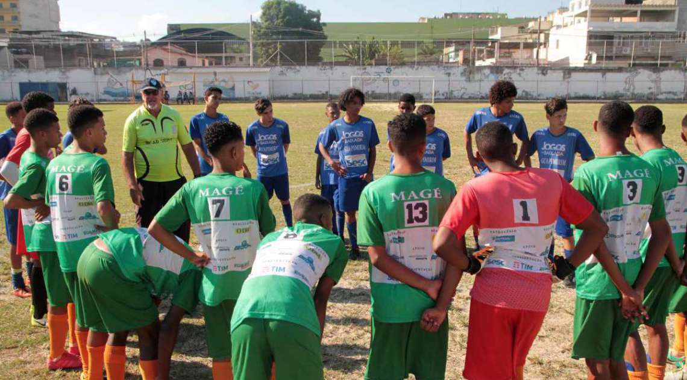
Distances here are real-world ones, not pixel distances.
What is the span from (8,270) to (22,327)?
214 centimetres

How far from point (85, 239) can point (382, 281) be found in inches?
101

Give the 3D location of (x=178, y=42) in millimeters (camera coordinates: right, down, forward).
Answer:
(-20743, -18581, 67188)

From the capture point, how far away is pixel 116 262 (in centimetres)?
386

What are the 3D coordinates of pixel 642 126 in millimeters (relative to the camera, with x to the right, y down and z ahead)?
(2321, -491, 4141)

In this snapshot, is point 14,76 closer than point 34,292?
No

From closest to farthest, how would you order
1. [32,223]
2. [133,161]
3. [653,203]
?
[653,203]
[32,223]
[133,161]

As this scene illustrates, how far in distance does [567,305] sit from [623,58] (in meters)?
72.6

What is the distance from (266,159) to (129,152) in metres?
2.45

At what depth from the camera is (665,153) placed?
13.1ft

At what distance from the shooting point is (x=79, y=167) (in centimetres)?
424

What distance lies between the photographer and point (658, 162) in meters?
3.95

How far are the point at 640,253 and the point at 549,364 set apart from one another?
56.4 inches

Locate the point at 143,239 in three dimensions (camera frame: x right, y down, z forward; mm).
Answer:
(-1487, 372, 3973)

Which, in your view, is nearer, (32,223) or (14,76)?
(32,223)

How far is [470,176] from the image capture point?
44.8 ft

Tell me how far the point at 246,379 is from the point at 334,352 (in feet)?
7.33

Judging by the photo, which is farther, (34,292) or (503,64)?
(503,64)

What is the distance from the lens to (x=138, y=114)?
643 centimetres

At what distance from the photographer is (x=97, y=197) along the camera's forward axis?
4180 millimetres

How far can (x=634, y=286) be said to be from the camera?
3607 millimetres

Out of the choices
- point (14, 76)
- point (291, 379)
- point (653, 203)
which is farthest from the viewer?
point (14, 76)

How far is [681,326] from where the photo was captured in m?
4.70
